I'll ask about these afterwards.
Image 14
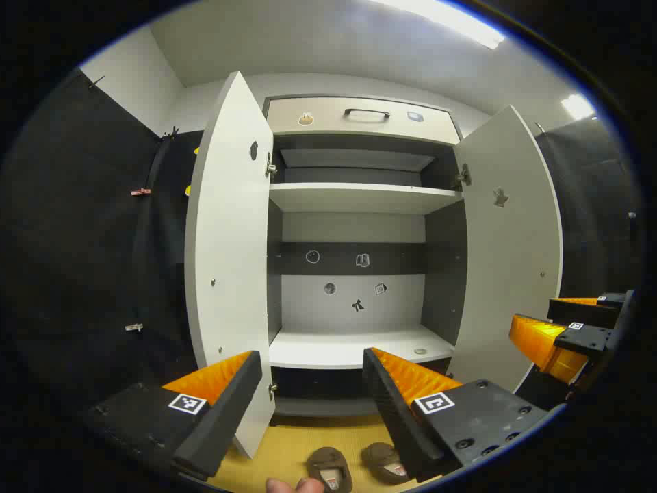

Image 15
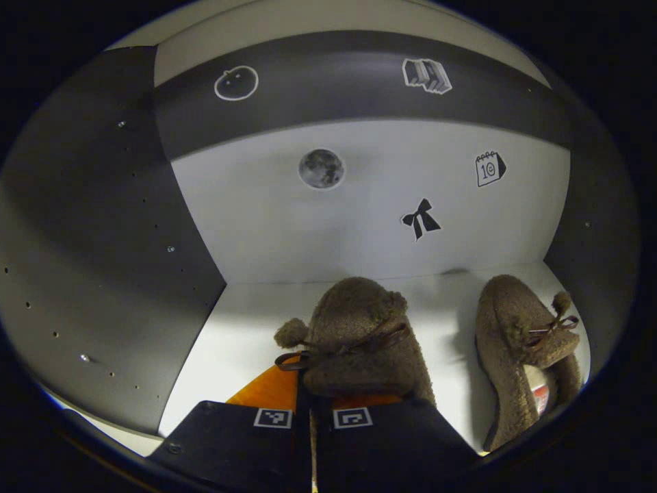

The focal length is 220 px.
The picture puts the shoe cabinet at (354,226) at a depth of 0.209 m.
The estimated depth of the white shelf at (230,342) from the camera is 0.210 m.
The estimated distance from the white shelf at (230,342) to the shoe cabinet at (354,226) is 0.199 m.
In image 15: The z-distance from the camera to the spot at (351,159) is 0.167 m.
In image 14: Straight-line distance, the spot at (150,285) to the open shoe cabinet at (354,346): 0.926 m.
